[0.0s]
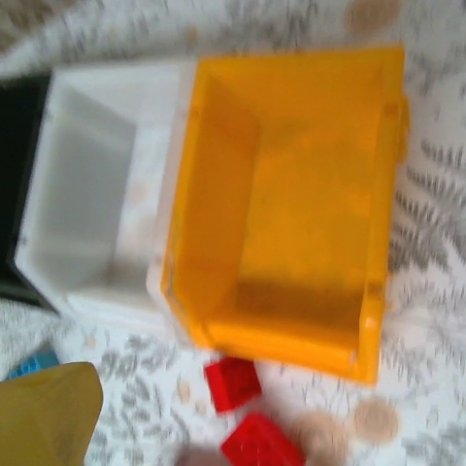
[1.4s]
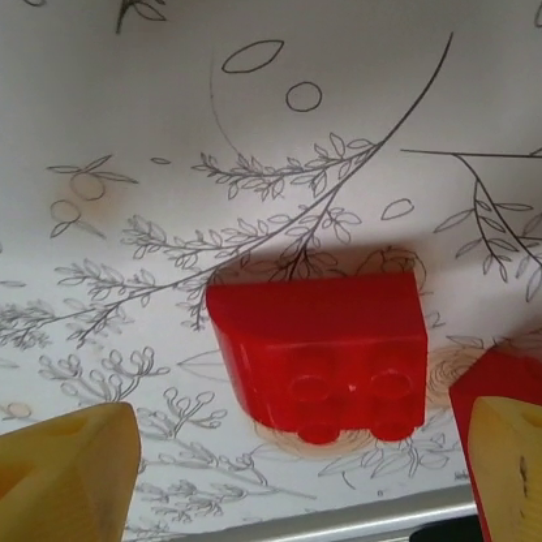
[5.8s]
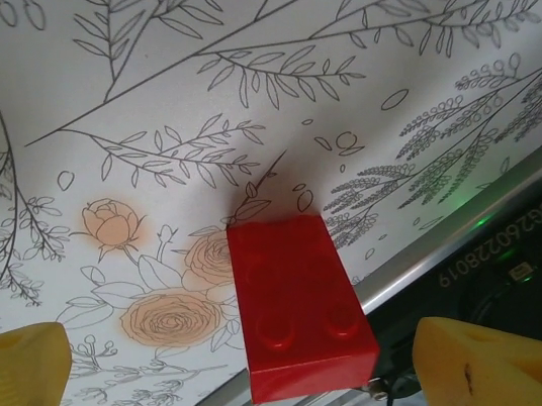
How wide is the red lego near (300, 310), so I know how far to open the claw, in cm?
3.1
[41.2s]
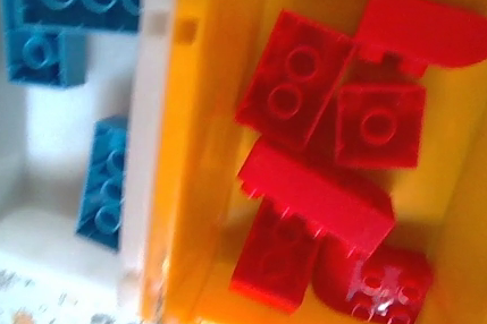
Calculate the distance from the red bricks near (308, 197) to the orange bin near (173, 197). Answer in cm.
5.9
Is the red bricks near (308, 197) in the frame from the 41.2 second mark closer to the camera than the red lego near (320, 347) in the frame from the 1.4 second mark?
no
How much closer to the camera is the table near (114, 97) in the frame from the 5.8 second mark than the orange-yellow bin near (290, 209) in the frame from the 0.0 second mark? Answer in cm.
18.1
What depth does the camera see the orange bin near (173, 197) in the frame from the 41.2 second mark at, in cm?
14.5
